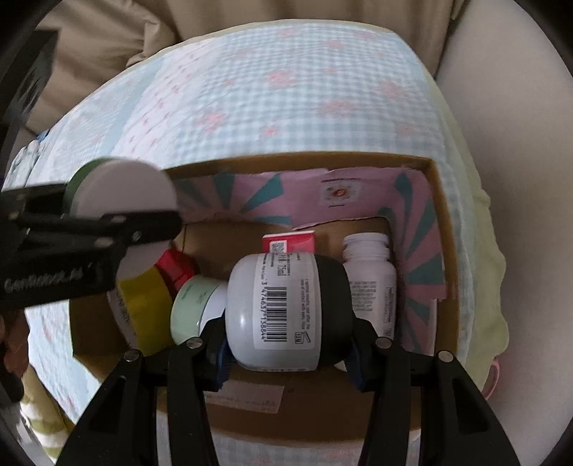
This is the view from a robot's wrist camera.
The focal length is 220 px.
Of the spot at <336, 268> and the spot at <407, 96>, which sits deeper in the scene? the spot at <407, 96>
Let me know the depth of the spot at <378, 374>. roughly 63 millimetres
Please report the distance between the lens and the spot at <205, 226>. roughly 221 millimetres
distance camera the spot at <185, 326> roughly 140 millimetres
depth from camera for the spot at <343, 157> roughly 121 millimetres
